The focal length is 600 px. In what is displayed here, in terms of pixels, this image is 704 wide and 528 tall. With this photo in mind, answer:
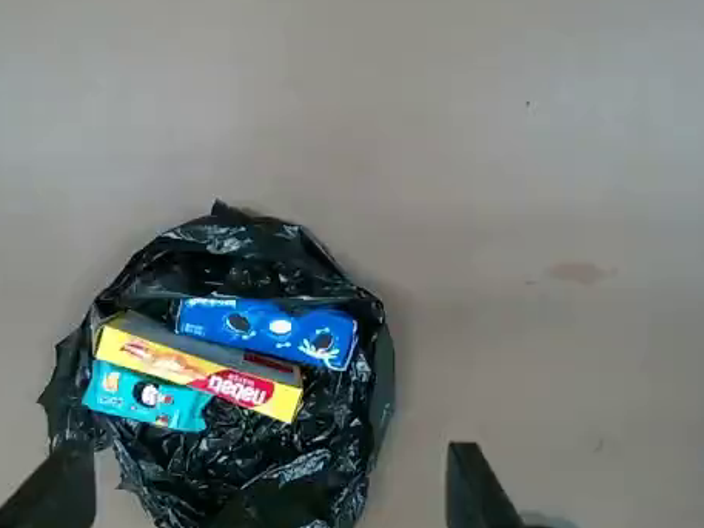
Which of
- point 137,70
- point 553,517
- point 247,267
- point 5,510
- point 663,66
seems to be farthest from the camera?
point 553,517

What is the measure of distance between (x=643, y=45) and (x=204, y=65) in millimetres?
458

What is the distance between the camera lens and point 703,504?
0.735m

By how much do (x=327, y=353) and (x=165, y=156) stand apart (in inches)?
10.43

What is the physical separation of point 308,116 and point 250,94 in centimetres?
6.5

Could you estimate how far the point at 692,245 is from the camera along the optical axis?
68.4 cm

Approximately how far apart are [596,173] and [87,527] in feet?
2.094

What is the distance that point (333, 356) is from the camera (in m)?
0.601

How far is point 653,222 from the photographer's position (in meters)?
0.675

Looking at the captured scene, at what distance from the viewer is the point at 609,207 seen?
2.191 ft

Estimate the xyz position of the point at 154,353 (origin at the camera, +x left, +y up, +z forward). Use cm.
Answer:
(18.6, -8.4, 55.0)

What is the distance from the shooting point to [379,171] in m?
0.638

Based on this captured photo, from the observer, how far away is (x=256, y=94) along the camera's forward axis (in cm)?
61.2

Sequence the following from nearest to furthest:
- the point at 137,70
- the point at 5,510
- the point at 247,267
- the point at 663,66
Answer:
1. the point at 5,510
2. the point at 247,267
3. the point at 137,70
4. the point at 663,66

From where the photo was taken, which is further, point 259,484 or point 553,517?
point 553,517

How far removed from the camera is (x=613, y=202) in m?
0.667

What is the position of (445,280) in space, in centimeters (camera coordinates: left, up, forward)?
(-10.1, -1.8, 66.3)

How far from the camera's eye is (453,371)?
0.680 metres

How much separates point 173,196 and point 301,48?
0.667 feet

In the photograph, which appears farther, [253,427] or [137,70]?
[253,427]

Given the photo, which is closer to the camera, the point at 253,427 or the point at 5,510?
the point at 5,510

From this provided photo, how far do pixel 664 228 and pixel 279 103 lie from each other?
0.440 m

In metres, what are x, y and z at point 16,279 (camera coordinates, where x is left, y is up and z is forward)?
(0.363, -0.017, 0.618)
